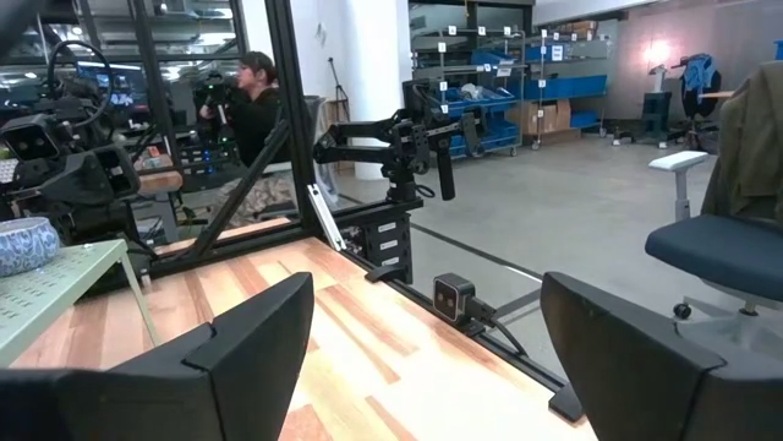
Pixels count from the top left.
Distance from the jaw tips to the small round bowl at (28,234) along the approach axis?
Answer: Projected onto the approach axis, the distance from the fingertips to the small round bowl comes to 24.9 cm.
Is the small round bowl sitting left or right of the fingertips?
Answer: Compared with the jaws, the small round bowl is off to the left.
